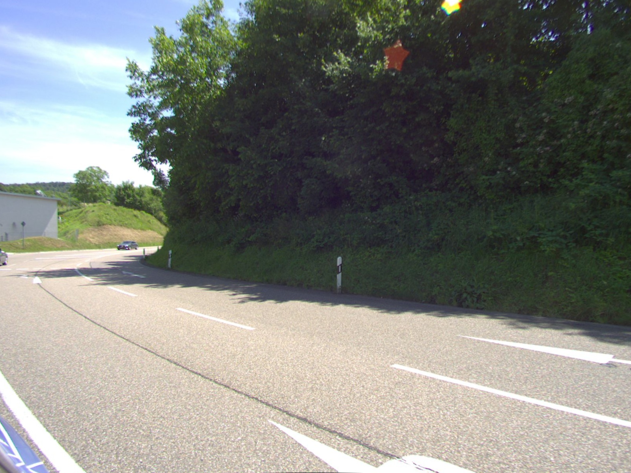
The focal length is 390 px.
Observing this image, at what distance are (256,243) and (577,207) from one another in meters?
12.2

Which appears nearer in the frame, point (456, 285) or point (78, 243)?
point (456, 285)

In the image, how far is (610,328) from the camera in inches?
285

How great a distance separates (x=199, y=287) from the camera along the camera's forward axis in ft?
55.1

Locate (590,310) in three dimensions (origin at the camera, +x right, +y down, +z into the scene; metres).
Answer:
(5.38, 1.40, 7.70)

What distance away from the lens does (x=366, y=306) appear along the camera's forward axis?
35.3 feet

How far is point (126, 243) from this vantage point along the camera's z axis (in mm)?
72542

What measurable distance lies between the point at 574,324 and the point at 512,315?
1.11 metres

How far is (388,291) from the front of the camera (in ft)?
36.4

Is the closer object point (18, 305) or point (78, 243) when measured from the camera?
point (18, 305)

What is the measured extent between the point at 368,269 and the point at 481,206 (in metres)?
4.00

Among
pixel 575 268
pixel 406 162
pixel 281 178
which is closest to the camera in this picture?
pixel 575 268

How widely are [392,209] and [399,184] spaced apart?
91 centimetres

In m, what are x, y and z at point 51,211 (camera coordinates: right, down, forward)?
(-36.88, -3.42, 54.96)

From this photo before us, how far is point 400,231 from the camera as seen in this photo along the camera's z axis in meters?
12.6

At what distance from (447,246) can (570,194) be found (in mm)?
3672

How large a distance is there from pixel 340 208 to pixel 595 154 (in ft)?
32.8

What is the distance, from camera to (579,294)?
26.6 feet

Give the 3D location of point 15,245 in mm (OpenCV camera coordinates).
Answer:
(-40030, 1204, 52418)

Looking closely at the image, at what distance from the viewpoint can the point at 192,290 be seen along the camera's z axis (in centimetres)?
1552

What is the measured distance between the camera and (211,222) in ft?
88.1

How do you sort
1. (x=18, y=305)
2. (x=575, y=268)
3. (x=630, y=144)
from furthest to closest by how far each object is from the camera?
(x=18, y=305) → (x=630, y=144) → (x=575, y=268)

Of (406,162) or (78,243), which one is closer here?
(406,162)
